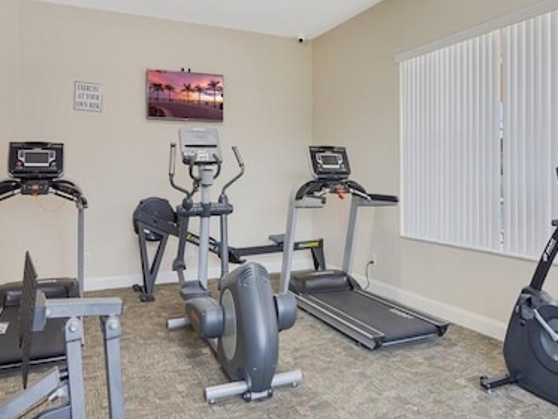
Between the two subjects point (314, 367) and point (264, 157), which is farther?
point (264, 157)

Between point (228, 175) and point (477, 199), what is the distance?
3.19 m

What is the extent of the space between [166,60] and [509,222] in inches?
162

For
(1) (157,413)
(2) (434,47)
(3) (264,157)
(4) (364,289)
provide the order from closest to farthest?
(1) (157,413)
(2) (434,47)
(4) (364,289)
(3) (264,157)

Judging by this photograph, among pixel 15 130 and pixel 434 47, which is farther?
pixel 15 130

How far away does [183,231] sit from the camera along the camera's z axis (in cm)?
484

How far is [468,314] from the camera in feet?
13.0

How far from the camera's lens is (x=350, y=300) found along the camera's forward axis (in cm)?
455

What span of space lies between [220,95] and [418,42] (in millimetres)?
2539

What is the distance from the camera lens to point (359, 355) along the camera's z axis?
356cm

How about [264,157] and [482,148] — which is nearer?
[482,148]

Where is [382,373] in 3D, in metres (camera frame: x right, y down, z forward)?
(0.65, 1.01, 3.24)

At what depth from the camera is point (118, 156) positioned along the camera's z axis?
575 centimetres

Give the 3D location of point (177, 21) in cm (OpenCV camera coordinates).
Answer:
(-114, -213, 583)

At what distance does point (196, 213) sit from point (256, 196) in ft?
6.07

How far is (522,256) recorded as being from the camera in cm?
349

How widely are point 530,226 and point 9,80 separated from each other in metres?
4.92

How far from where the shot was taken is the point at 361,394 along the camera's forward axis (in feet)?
9.74

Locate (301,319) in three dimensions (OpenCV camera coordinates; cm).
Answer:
(21, 92, 445)

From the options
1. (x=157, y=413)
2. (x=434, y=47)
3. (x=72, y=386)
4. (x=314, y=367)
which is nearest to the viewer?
(x=72, y=386)

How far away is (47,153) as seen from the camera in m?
4.47

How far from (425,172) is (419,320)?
134 cm

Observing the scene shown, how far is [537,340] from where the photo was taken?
2729 millimetres
